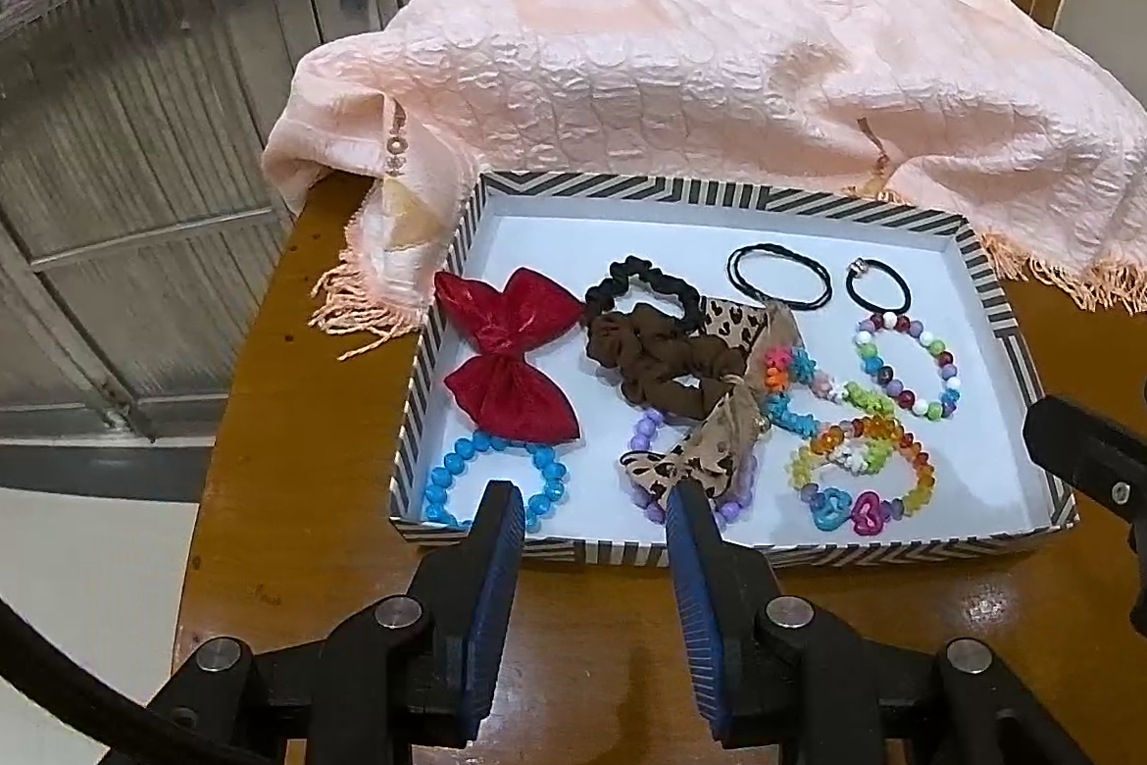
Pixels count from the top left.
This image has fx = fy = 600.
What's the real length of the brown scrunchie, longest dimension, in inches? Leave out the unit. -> 3.0
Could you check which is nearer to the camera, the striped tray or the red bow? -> red bow
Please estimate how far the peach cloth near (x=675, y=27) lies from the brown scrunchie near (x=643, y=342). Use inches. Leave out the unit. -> 8.5
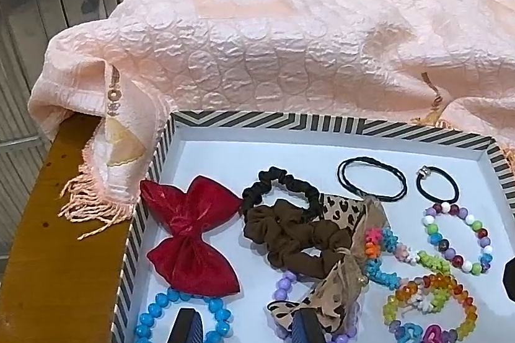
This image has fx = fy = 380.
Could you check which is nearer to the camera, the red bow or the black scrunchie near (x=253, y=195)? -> red bow
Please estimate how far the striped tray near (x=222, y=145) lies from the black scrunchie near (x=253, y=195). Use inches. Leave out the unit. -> 3.1
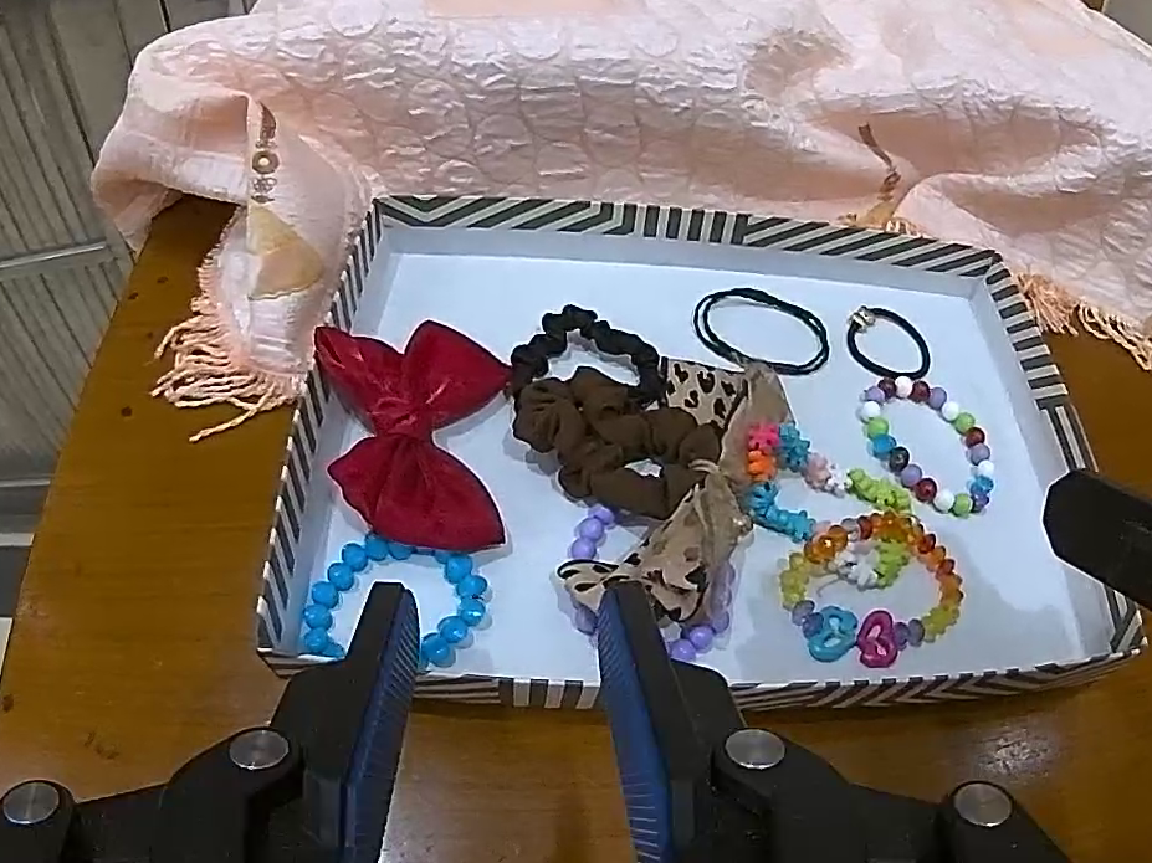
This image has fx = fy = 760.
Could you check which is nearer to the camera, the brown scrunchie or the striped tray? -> brown scrunchie
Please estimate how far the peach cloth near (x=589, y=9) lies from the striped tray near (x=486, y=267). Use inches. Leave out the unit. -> 5.6
